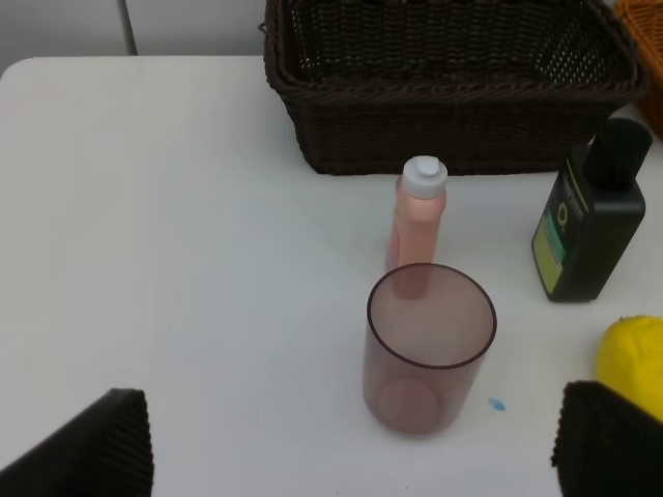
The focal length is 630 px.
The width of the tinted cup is 6.5 cm.
